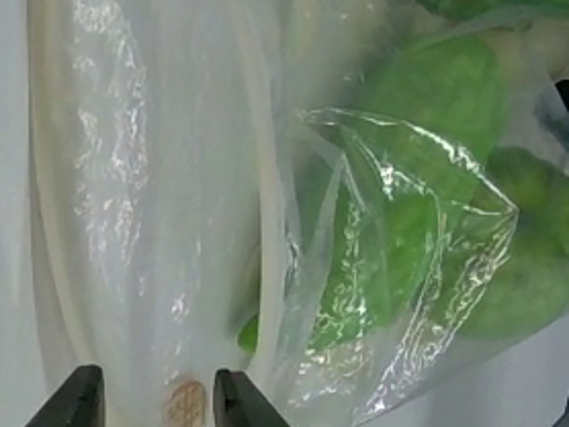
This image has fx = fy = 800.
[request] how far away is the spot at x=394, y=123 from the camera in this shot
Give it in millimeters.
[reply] 260 mm.
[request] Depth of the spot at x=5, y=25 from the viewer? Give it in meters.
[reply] 0.168 m.
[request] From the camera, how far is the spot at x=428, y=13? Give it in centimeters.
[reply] 28.2 cm.
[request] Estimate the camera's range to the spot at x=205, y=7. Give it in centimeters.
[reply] 21.6 cm.
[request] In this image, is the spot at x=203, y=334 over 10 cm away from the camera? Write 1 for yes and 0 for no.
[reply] 1
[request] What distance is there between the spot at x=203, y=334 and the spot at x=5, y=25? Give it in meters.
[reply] 0.113 m.
